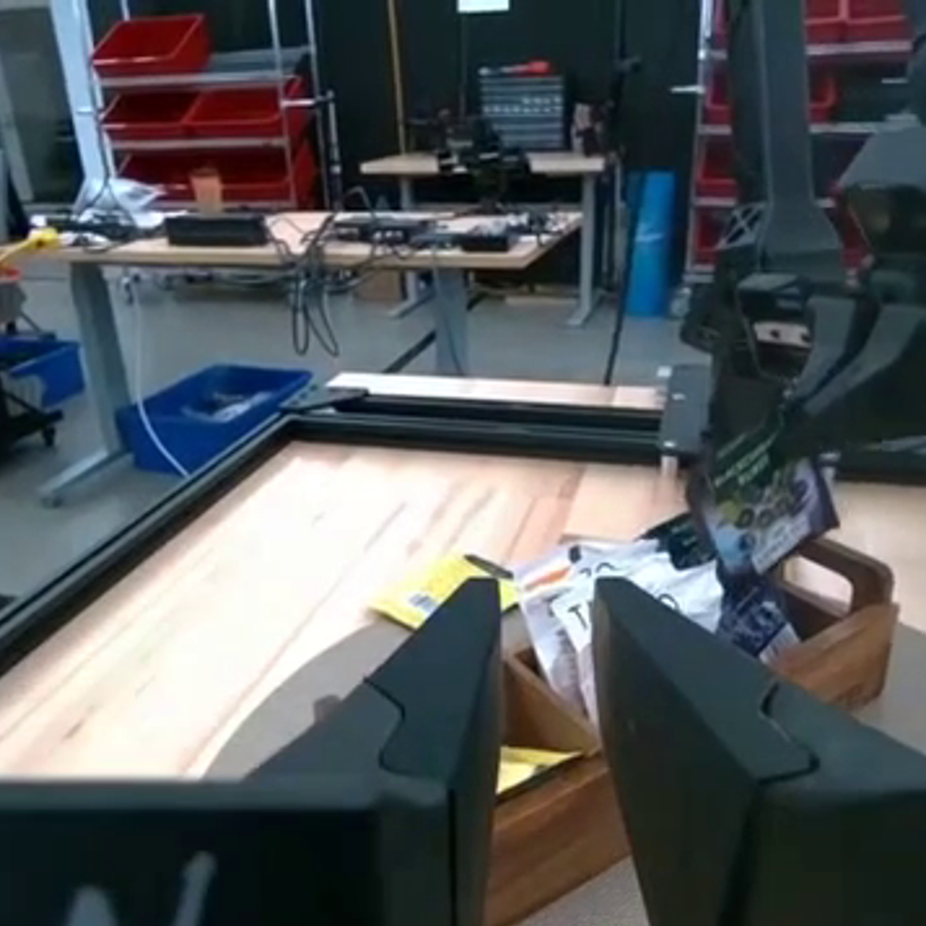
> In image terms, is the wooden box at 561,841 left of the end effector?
No
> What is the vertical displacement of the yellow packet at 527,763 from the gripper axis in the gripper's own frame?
145mm down
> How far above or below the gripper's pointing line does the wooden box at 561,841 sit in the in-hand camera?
158mm down
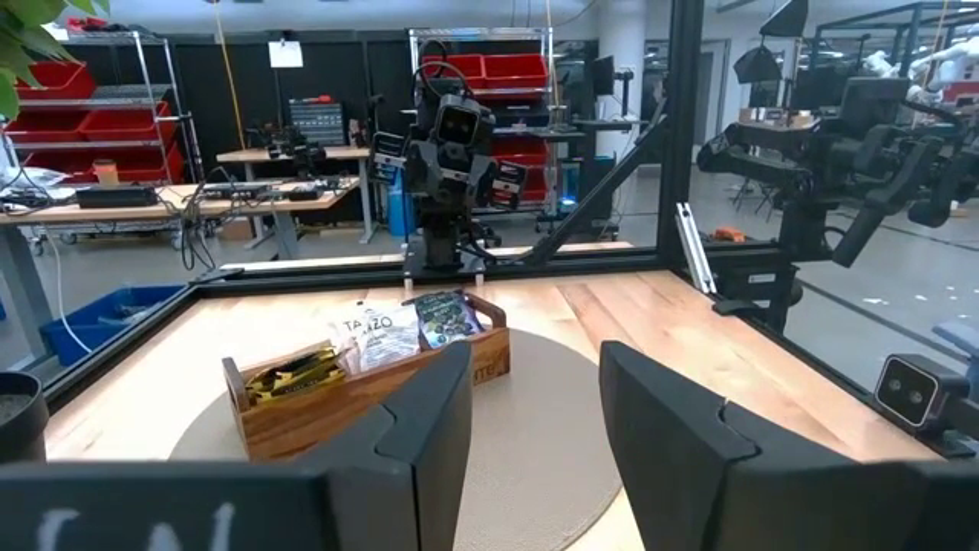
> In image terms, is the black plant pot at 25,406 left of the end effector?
Yes
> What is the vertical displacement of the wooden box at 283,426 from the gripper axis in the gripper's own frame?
171mm down
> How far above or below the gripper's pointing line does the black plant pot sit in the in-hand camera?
109mm down
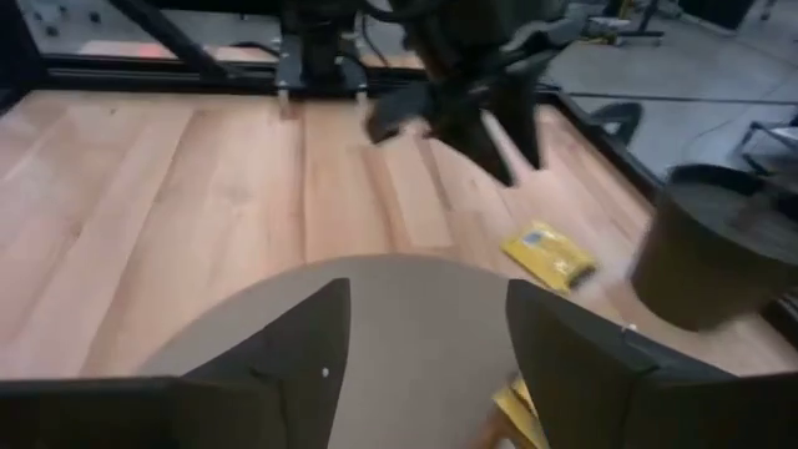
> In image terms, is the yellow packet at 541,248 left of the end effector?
No
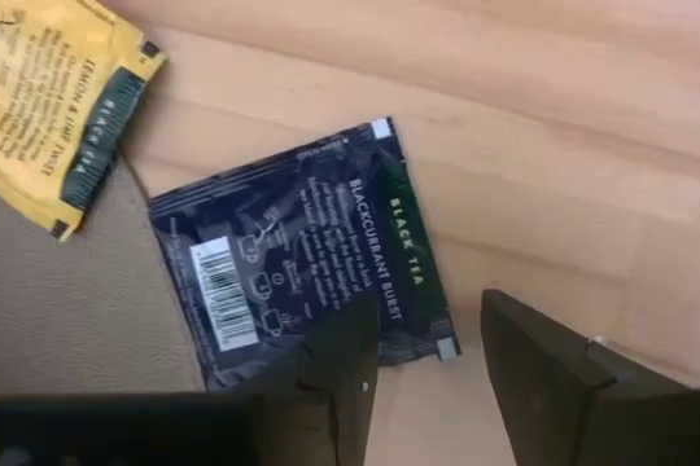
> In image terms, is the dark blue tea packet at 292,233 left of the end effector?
Yes
